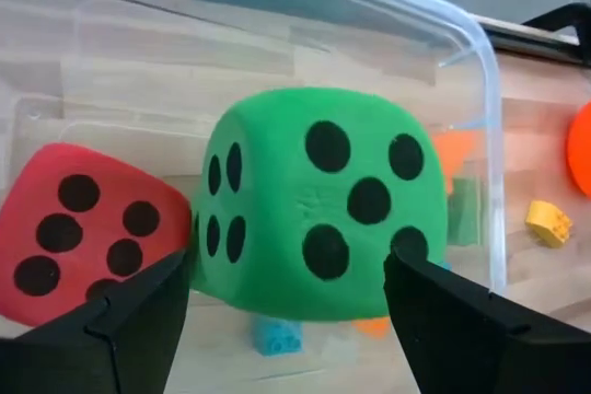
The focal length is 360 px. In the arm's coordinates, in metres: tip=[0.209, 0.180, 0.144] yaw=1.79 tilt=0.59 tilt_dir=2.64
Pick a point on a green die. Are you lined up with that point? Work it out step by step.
Green die: at (322, 190)
Spot straight below the gripper: (286, 261)
Offset right in the image: about 0.011 m
Offset up in the image: about 0.022 m
Image right, in the arm's axes = (cos(yaw), sin(yaw)) = (cos(1.79), sin(1.79)) = (-0.217, 0.976)
Image up, in the arm's axes = (-sin(yaw), cos(yaw)) = (-0.976, -0.217)
Move = offset right * image right + offset up * image up = 0.011 * (-0.217, 0.976) + 0.022 * (-0.976, -0.217) = (-0.024, 0.006) m
New position = tip + move = (0.209, 0.180) + (-0.024, 0.006) = (0.185, 0.186) m
Distance to move = sqrt((-0.024)^2 + 0.006^2) = 0.025 m
Lined up (within 0.02 m)? 0.025 >= 0.02, so no
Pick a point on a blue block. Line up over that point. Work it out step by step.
Blue block: at (276, 332)
Spot straight below the gripper: (286, 261)
Offset right in the image: about 0.066 m (measured in the arm's xy plane; from this camera angle, the point appears left of the landing spot)
Offset up in the image: about -0.065 m
Image right, in the arm's axes = (cos(yaw), sin(yaw)) = (cos(1.79), sin(1.79)) = (-0.217, 0.976)
Image up, in the arm's axes = (-sin(yaw), cos(yaw)) = (-0.976, -0.217)
Move = offset right * image right + offset up * image up = 0.066 * (-0.217, 0.976) + (-0.065) * (-0.976, -0.217) = (0.049, 0.079) m
New position = tip + move = (0.209, 0.180) + (0.049, 0.079) = (0.258, 0.259) m
Distance to move = sqrt(0.049^2 + 0.079^2) = 0.093 m
Lined up before moving (within 0.02 m)? 0.093 >= 0.02, so no
